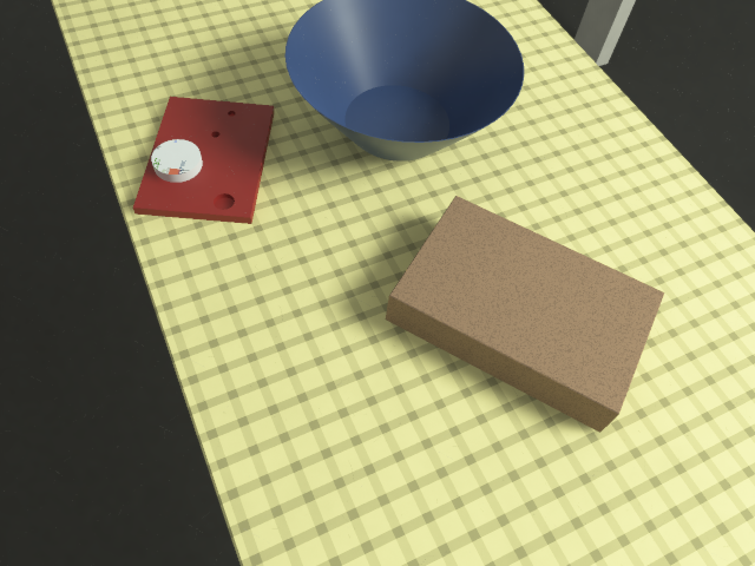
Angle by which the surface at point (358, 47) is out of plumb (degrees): 35
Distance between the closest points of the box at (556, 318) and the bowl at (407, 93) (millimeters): 51
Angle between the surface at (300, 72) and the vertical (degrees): 34
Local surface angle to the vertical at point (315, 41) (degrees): 34
